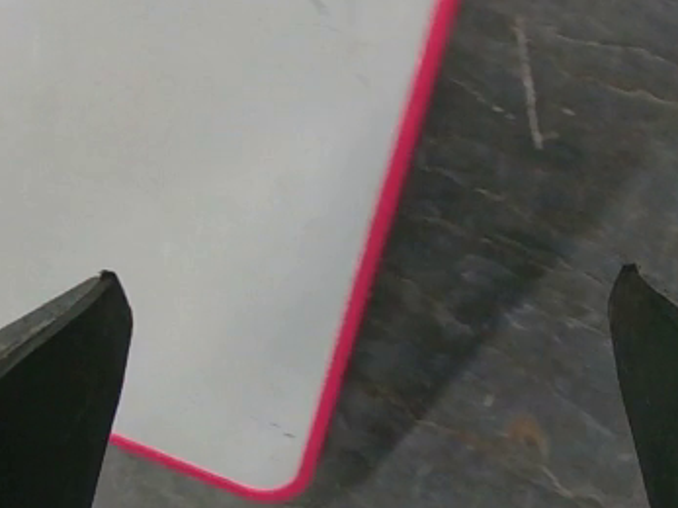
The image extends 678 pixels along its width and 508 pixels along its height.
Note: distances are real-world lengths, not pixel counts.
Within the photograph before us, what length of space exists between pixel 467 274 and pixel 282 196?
139 mm

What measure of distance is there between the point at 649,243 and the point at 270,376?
0.631 feet

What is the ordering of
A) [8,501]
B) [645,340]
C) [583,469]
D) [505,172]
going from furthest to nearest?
1. [505,172]
2. [583,469]
3. [645,340]
4. [8,501]

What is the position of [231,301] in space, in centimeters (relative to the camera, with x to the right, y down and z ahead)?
(-3.9, 1.7, 31.5)

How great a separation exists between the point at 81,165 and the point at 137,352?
0.080m

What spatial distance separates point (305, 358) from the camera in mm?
317

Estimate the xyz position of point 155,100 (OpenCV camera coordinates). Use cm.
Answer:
(-6.1, -5.1, 28.3)

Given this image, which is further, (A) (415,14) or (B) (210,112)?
(B) (210,112)

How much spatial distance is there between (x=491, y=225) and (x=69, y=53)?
0.207 m

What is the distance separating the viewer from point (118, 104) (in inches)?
11.33

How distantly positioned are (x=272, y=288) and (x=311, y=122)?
0.067m

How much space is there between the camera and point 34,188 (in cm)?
31.6

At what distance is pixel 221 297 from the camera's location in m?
0.315

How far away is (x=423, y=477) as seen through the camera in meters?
0.383

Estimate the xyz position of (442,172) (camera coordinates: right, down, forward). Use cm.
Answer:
(5.0, -3.9, 40.5)

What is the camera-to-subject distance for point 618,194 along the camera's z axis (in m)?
0.398

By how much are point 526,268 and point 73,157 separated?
8.21 inches

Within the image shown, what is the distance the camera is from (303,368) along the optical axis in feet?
1.047

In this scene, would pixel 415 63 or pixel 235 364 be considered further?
pixel 235 364

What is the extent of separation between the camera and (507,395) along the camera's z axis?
386mm

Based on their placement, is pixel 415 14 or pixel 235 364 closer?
pixel 415 14

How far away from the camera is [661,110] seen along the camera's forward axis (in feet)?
1.325

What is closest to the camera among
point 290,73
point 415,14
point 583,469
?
point 415,14
